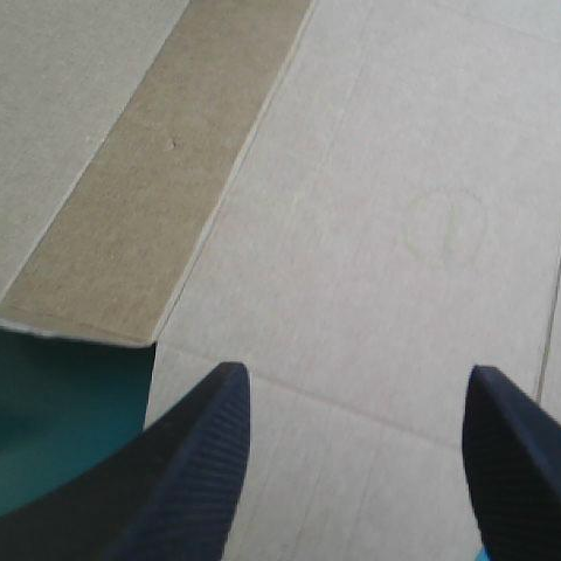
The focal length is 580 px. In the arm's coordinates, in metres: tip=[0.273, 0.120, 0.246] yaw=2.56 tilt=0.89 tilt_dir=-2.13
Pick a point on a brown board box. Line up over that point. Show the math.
Brown board box: pixel (101, 279)
Going straight down, the gripper lands at: (358, 504)
Gap right in the picture ≈ -0.139 m
Gap up in the picture ≈ 0.107 m
Picture right, in the arm's axes = (cos(yaw), sin(yaw)) = (cos(2.56), sin(2.56)) = (-0.836, 0.549)
Picture up, in the arm's axes = (-sin(yaw), cos(yaw)) = (-0.549, -0.836)
Move = gap right * picture right + gap up * picture up = -0.139 * (-0.836, 0.549) + 0.107 * (-0.549, -0.836) = (0.057, -0.166) m
Goal = tip + move = (0.273, 0.120) + (0.057, -0.166) = (0.330, -0.046) m
Length of the move = sqrt(0.057^2 + (-0.166)^2) = 0.176 m
Lined up before the move (within 0.02 m)? 0.176 >= 0.02, so no
